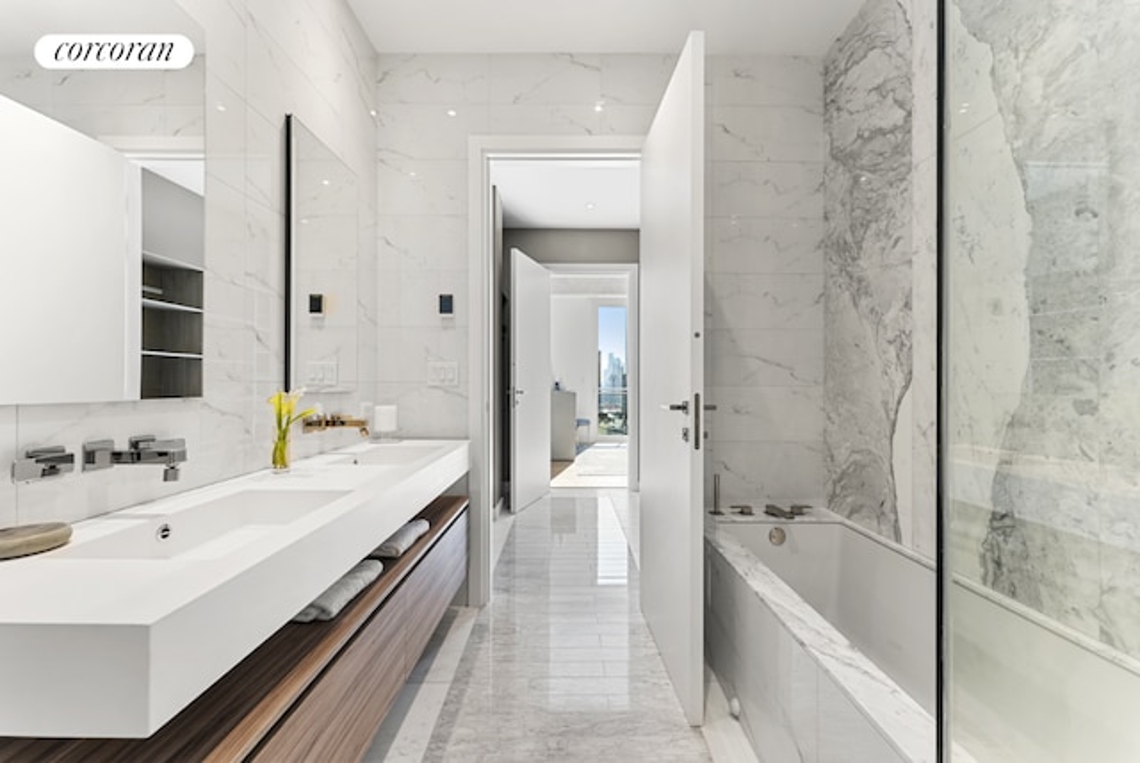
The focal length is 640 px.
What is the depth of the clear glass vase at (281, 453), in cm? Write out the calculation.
Opposite edges: (281, 430), (281, 470)
Physical size: about 12.1 cm
Size in pixels = 470 - 430 = 40 px
Depth = focal length * physical size / size in pixels = 640 * 12.1 / 40 = 193.6 cm
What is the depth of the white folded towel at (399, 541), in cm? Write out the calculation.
Opposite edges: (379, 559), (427, 519)
Physical size: about 18.8 cm
Size in pixels = sqrt((427 - 379)^2 + (559 - 519)^2) = 62 px
Depth = focal length * physical size / size in pixels = 640 * 18.8 / 62 = 194.1 cm
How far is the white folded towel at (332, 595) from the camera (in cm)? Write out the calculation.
Opposite edges: (306, 623), (381, 561)
Physical size: about 21.9 cm
Size in pixels = sqrt((381 - 306)^2 + (623 - 561)^2) = 97 px
Depth = focal length * physical size / size in pixels = 640 * 21.9 / 97 = 144.5 cm
